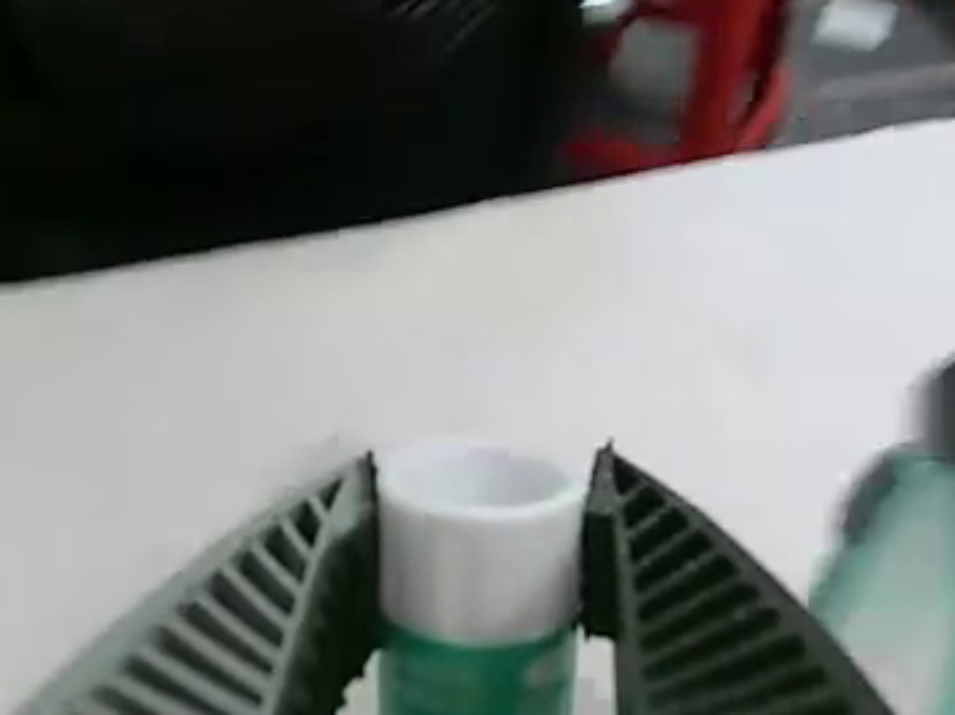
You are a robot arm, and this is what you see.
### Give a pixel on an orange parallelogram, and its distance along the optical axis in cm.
not in view

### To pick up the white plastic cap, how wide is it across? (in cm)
2.0

